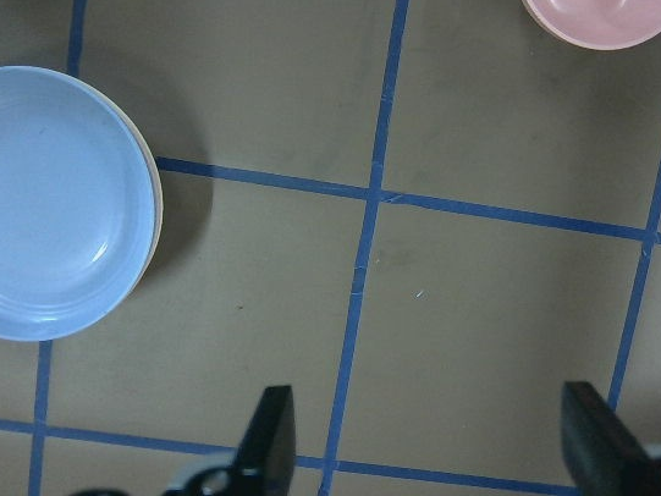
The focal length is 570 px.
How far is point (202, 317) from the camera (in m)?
0.470
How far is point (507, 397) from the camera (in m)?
0.493
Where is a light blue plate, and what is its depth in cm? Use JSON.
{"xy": [72, 185], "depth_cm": 44.3}
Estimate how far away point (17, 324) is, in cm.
44.2
